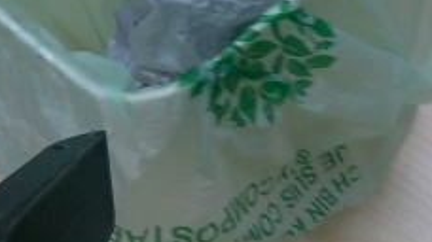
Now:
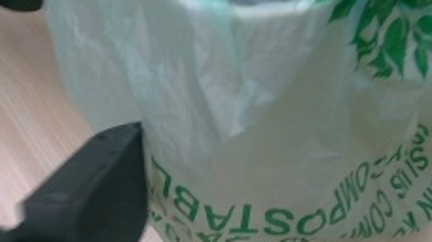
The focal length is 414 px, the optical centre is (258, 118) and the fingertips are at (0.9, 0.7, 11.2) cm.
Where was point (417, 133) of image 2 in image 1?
[301, 156]
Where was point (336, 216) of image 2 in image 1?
[226, 227]
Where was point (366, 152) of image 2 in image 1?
[249, 177]
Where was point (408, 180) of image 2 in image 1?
[299, 193]
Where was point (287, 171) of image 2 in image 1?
[180, 197]
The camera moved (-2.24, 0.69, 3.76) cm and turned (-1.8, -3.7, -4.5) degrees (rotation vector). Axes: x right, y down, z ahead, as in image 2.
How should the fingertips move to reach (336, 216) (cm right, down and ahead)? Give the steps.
Match in image 1: (226, 227)
Lens distortion: small
Corrected for the turn = (226, 227) rotated by (1.8, 3.7, 4.5) degrees = (245, 211)
Disparity in x = 245 - 336 = -91 px
Pixels from centre = 245 - 258 = -13 px
Depth = (focal length * move right - pixels from centre * move ahead) / disparity = (414 * (-2.24) - (-13) * 3.76) / (-91) = (-927.36 - (-48.88)) / (-91) = -878.48 / (-91) = 9.7 cm
Right of the camera = (x - centre x) * depth / focal length = (336 - 258) * 9.7 / 414 = 1.8 cm
Down from the camera = (y - centre y) * depth / focal length = (216 - 118) * 9.7 / 414 = 2.3 cm
From the fingertips = (right, down, depth) - fingertips = (1.8, 2.3, 9.7) - (0.9, 0.7, 11.2) = (0.9, 1.6, -1.5) cm
Between the fingers? maybe
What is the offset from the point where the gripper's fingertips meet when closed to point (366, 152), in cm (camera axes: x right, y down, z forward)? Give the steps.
Match in image 1: (249, 177)
Lens distortion: small
Corrected for the turn = (249, 177) rotated by (1.8, 3.7, 4.5) degrees = (272, 164)
Disparity in x = 272 - 366 = -94 px
Pixels from centre = 272 - 258 = 14 px
Depth = (focal length * move right - pixels from centre * move ahead) / disparity = (414 * (-2.24) - 14 * 3.76) / (-94) = (-927.36 - 52.64) / (-94) = -980 / (-94) = 10.4 cm
Right of the camera = (x - centre x) * depth / focal length = (366 - 258) * 10.4 / 414 = 2.7 cm
Down from the camera = (y - centre y) * depth / focal length = (152 - 118) * 10.4 / 414 = 0.9 cm
From the fingertips = (right, down, depth) - fingertips = (2.7, 0.9, 10.4) - (0.9, 0.7, 11.2) = (1.8, 0.2, -0.8) cm
Between the fingers? yes
